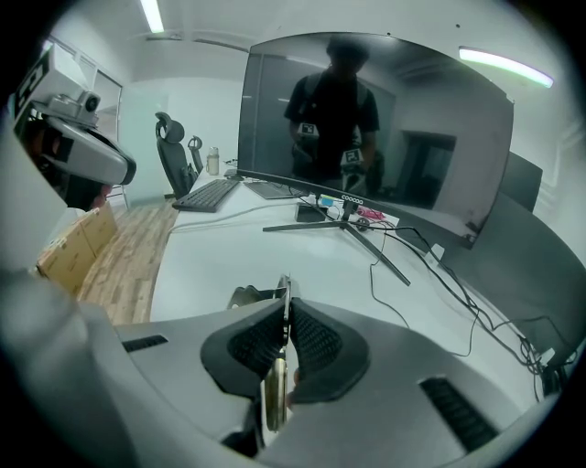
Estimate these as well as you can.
Which is nearer to the camera, would you say: pixel (218, 187) or pixel (369, 177)? -> pixel (369, 177)
I want the one farther from the camera, pixel (402, 246) or pixel (377, 203). -> pixel (402, 246)
pixel (173, 306) vs pixel (396, 299), which is further away -> pixel (396, 299)
Tell me which of the large curved monitor at (366, 120) and pixel (235, 180) sits nearer to the lens. -> large curved monitor at (366, 120)
